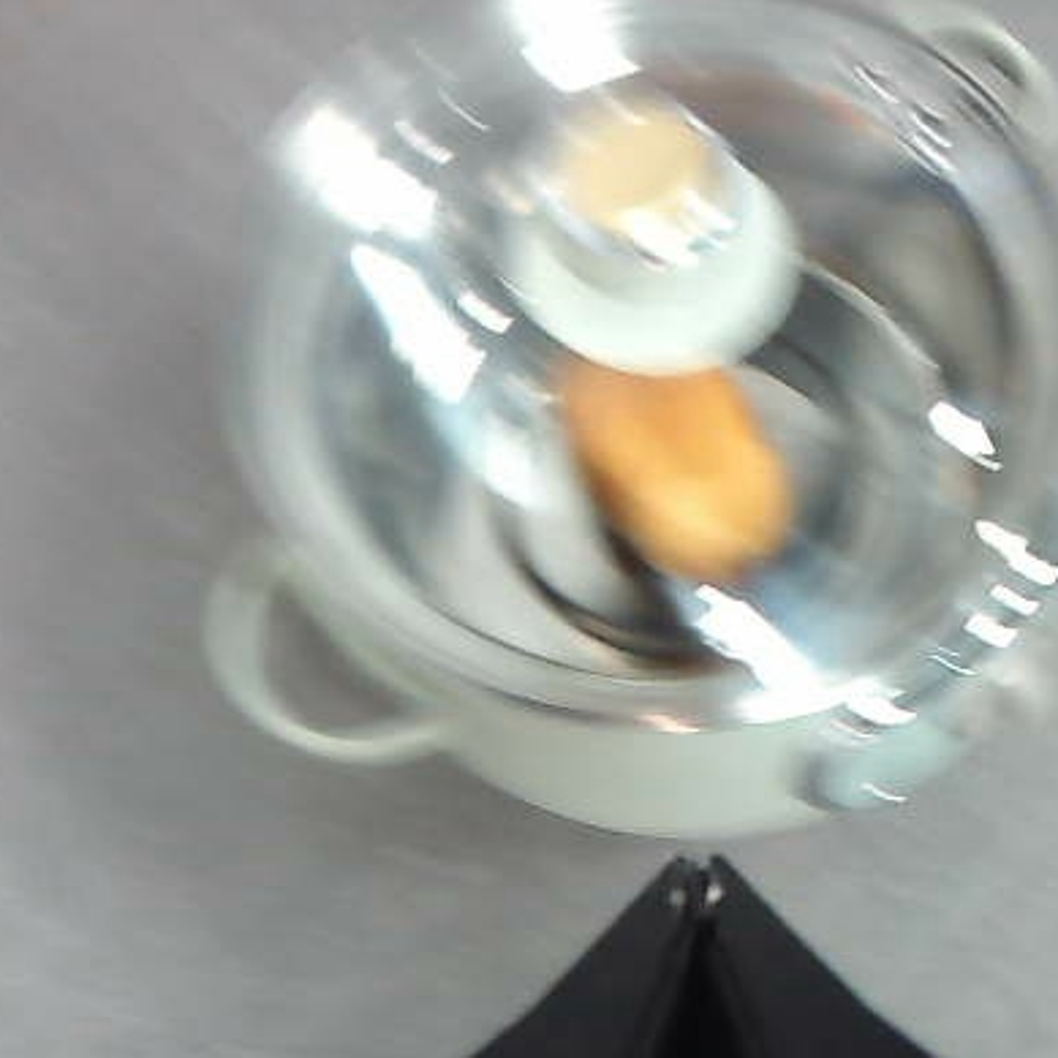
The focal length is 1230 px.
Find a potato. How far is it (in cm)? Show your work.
Location: (678, 466)
Opposite edges: (597, 501), (751, 414)
Size in pixels = sqrt((751 - 597)**2 + (501 - 414)**2) = 177 px
Real size ~ 5.8 cm
Depth = focal length * real size / size in pixels = 1230 * 5.8 / 177 = 40.3 cm
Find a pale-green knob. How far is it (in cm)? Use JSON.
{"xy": [645, 224], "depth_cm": 29.4}
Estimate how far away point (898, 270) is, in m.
0.422
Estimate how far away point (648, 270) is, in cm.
29.5
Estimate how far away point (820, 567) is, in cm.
44.3
